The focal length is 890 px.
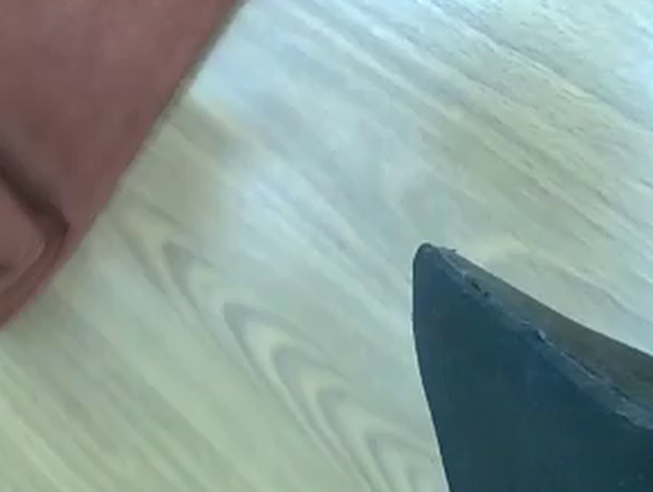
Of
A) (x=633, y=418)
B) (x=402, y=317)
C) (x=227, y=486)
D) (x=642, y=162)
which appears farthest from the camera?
(x=227, y=486)

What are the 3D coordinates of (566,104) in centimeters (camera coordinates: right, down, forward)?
(6.6, -4.0, 25.6)

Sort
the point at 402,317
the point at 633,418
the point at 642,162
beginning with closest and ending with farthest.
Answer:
the point at 633,418
the point at 642,162
the point at 402,317

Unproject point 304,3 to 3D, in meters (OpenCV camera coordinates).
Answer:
(-0.007, -0.075, 0.272)

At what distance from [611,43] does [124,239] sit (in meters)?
0.166

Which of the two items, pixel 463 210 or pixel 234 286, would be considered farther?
pixel 234 286

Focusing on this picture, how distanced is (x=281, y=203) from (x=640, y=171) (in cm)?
10.4

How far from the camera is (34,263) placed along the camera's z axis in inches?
11.93

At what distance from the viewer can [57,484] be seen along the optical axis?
0.333 metres

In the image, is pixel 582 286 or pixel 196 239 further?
pixel 196 239

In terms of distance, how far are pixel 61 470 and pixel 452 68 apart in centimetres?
20.4

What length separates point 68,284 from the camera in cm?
31.6

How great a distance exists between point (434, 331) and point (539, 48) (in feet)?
0.454

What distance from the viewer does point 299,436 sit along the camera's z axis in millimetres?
299

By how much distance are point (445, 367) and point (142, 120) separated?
7.32 inches

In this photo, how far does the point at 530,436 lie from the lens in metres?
0.106

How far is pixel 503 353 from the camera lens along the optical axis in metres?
0.113

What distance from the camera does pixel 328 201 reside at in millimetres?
281

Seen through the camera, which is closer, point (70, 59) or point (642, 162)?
point (642, 162)

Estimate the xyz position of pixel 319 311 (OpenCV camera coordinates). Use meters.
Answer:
(-0.003, 0.020, 0.289)

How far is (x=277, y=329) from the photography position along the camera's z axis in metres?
0.295

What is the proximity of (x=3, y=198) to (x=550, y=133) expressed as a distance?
179 mm

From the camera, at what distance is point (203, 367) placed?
30.5 cm
